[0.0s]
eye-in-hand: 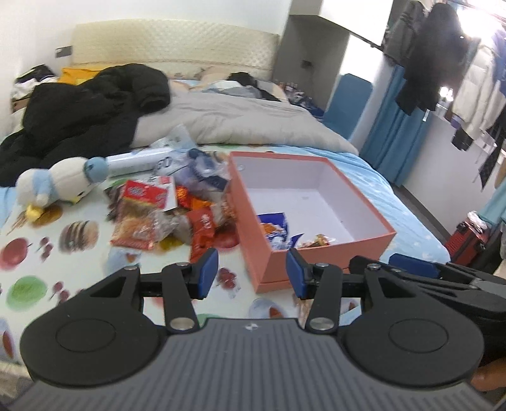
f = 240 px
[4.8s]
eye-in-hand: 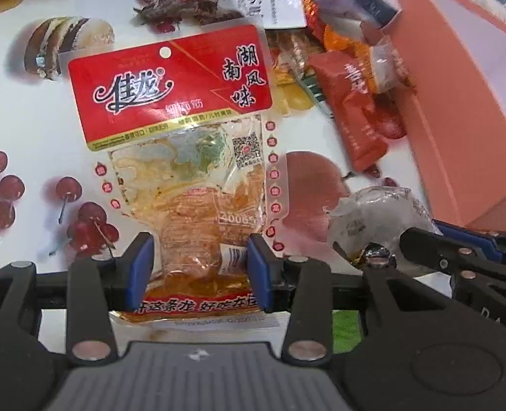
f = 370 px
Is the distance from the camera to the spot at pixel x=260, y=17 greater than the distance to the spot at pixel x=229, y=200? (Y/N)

Y

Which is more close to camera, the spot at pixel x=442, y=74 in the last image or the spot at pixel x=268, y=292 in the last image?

the spot at pixel x=268, y=292 in the last image

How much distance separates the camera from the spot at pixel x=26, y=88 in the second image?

~24.6 cm

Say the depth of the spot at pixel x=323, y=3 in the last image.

~38.5 cm

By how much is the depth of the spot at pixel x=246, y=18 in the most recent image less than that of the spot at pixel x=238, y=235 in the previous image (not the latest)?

18.4 cm

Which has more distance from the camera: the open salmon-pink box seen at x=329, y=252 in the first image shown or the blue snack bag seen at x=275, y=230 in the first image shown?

the blue snack bag

